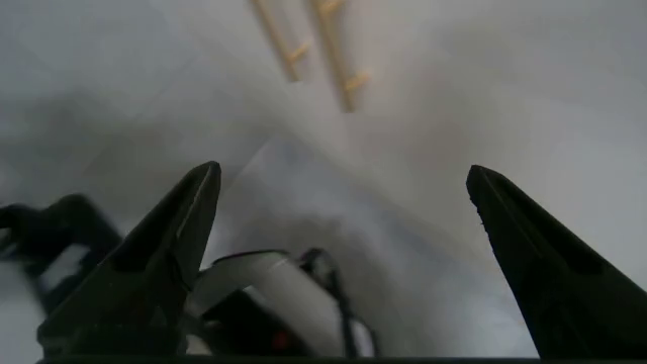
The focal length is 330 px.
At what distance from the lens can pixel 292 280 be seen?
2.289ft

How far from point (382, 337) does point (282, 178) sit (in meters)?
0.464

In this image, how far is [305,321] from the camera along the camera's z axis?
667 mm

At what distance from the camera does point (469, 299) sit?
68.6cm

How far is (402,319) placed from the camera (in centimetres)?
71.4

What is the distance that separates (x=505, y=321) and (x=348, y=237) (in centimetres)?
36.8

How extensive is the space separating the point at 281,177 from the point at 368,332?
449 millimetres

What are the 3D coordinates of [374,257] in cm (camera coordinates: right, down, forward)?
(12.2, 17.9, 77.0)

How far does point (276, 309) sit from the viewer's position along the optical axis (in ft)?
2.219

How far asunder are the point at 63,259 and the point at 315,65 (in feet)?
1.740

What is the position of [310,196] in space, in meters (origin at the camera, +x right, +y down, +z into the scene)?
(-0.030, 0.042, 0.865)

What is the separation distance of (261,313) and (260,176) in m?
0.389

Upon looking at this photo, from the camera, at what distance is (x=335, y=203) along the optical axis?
2.754 ft

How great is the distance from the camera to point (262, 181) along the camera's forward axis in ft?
3.040

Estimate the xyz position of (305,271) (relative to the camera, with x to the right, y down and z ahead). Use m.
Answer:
(-0.035, 0.194, 0.705)

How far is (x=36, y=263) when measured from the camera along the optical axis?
19.66 inches

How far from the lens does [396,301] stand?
728 millimetres

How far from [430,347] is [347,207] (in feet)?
1.160
